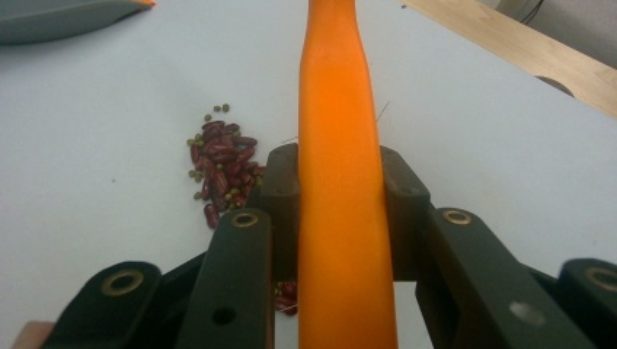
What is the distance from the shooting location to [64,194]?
0.185 m

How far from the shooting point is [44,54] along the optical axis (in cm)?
23.8

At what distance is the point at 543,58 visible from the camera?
310mm

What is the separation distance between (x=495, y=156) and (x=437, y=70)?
0.088 meters

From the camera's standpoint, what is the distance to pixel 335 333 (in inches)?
2.69

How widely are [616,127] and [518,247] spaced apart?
15.1 centimetres

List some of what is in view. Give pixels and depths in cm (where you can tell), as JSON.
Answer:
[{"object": "brush", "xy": [335, 109]}, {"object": "grey dustpan", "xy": [64, 16], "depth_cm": 22.9}]

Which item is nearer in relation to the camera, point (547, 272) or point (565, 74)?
point (547, 272)

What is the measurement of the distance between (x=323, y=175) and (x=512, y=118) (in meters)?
0.226

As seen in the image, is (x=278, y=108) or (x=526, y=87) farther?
(x=526, y=87)

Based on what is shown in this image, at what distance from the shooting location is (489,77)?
26.3 centimetres

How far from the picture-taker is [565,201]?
0.684 feet

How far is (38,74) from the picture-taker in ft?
0.747

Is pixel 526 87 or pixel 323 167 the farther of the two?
pixel 526 87

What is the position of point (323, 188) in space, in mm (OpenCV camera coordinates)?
(4, 4, 82)

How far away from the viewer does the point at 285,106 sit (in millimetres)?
230

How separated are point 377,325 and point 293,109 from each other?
0.594ft

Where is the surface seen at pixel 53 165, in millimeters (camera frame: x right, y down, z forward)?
(-157, -6, 193)
